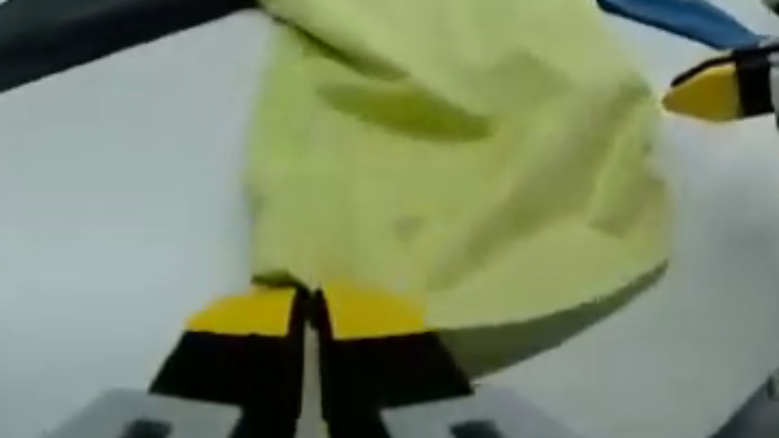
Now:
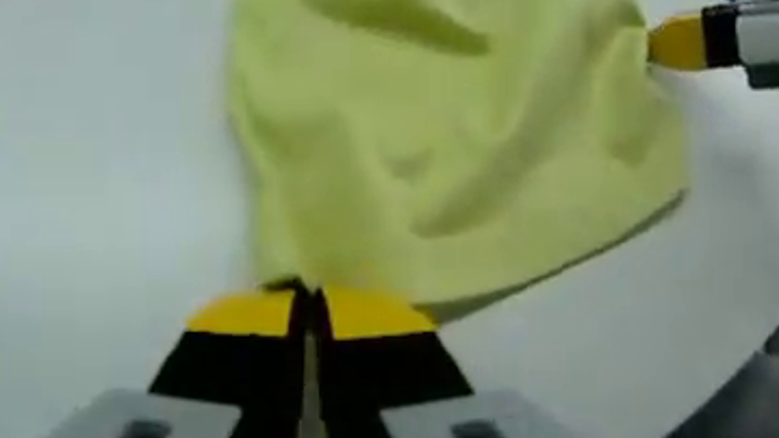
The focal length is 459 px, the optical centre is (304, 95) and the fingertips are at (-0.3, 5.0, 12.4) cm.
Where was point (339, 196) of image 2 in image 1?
[345, 260]
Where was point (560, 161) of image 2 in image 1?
[552, 232]
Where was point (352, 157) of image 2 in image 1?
[360, 234]
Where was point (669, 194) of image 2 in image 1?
[653, 262]
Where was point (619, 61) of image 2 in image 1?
[615, 142]
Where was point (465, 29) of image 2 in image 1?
[467, 113]
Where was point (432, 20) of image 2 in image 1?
[437, 113]
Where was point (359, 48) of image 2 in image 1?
[370, 142]
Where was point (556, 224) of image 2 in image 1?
[545, 285]
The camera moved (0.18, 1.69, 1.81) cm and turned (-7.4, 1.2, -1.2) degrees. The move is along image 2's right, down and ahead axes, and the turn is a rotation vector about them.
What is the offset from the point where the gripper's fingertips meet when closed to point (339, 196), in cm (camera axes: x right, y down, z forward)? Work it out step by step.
In image 1: (345, 260)
Lens distortion: too large to triangulate
Depth: about 13.9 cm
Right of the camera = (x - centre x) * depth / focal length = (339 - 304) * 13.9 / 459 = 1.1 cm
Down from the camera = (y - centre y) * depth / focal length = (196 - 95) * 13.9 / 459 = 3.1 cm
Offset = (right, down, depth) - fingertips = (1.1, 3.1, 13.9) - (-0.3, 5.0, 12.4) = (1.4, -1.9, 1.5) cm
Would the fingertips close on that exact spot? no
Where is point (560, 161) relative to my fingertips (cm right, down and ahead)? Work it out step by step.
In image 1: (552, 232)
Lens distortion: too large to triangulate
Depth: about 15.7 cm
Right of the camera: about 10.0 cm
Down from the camera: about 2.6 cm
Offset = (right, down, depth) - fingertips = (10.0, 2.6, 15.7) - (-0.3, 5.0, 12.4) = (10.3, -2.4, 3.3) cm
Would the fingertips close on that exact spot? no
